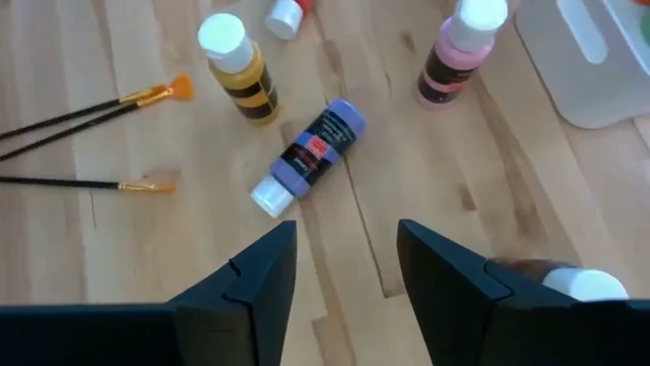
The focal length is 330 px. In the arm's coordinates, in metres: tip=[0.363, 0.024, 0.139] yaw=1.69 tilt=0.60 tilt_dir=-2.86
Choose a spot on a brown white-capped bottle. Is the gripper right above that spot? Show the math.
Brown white-capped bottle: at (574, 282)
Where the gripper would land: (358, 249)
Error right in the picture ≈ 0.099 m
Error up in the picture ≈ -0.018 m
Picture right, in the arm's axes = (cos(yaw), sin(yaw)) = (cos(1.69), sin(1.69)) = (-0.119, 0.993)
Picture up, in the arm's axes = (-sin(yaw), cos(yaw)) = (-0.993, -0.119)
Move = error right * picture right + error up * picture up = 0.099 * (-0.119, 0.993) + (-0.018) * (-0.993, -0.119) = (0.006, 0.100) m
New position = tip + move = (0.363, 0.024) + (0.006, 0.100) = (0.369, 0.124) m
Distance to move = sqrt(0.006^2 + 0.100^2) = 0.100 m
Lined up (within 0.02 m)? 0.100 >= 0.02, so no
